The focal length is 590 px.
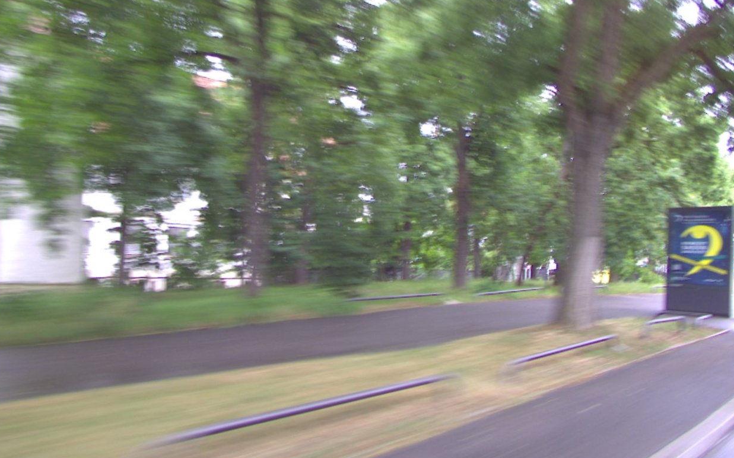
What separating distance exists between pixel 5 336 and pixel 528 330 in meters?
7.34

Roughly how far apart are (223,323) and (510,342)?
14.6 ft

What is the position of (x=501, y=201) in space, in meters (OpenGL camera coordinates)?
(4.13, 0.81, -19.21)

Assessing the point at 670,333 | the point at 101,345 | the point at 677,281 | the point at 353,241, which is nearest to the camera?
the point at 101,345

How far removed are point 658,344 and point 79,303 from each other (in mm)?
8450

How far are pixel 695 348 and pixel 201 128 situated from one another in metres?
11.1

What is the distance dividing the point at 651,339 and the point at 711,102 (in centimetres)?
729

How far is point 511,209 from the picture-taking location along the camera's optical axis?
20.6 m

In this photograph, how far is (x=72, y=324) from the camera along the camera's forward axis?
791 cm

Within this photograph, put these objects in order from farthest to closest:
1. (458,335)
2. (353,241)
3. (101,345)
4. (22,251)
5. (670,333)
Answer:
(22,251), (353,241), (670,333), (458,335), (101,345)

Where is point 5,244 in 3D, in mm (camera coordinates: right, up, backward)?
(-12255, -499, -18608)

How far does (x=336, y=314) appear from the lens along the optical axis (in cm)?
1127

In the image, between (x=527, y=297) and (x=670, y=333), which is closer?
(x=670, y=333)

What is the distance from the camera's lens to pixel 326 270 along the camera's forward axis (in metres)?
13.6

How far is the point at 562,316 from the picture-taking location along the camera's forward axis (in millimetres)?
9342

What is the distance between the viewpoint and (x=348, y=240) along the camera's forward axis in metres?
13.2

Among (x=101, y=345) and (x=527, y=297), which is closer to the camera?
(x=101, y=345)

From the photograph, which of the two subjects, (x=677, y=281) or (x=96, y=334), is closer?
(x=96, y=334)

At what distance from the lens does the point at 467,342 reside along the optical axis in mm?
8186

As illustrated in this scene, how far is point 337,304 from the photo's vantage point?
11.9 m

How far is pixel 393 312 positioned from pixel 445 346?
4.12 metres

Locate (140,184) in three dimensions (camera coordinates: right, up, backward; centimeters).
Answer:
(-536, 102, -1343)

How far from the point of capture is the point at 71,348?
22.8 feet
